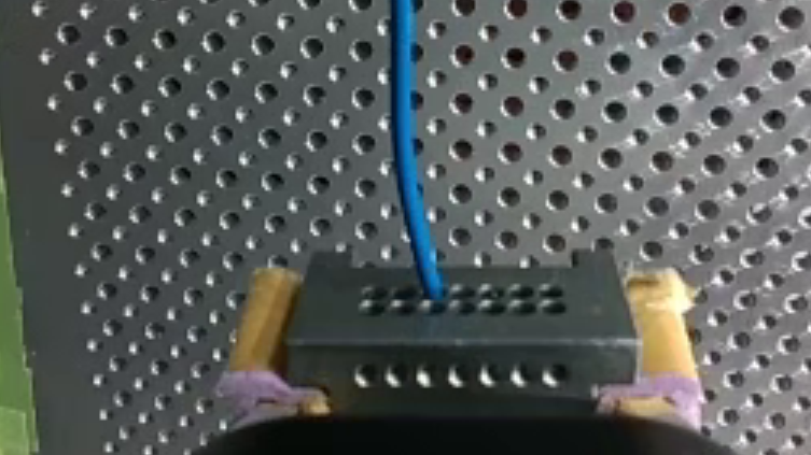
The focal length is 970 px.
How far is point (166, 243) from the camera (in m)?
0.429
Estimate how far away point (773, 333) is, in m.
0.412
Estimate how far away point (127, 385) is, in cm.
46.4
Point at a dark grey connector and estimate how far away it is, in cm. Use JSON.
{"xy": [450, 337], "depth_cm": 11.2}
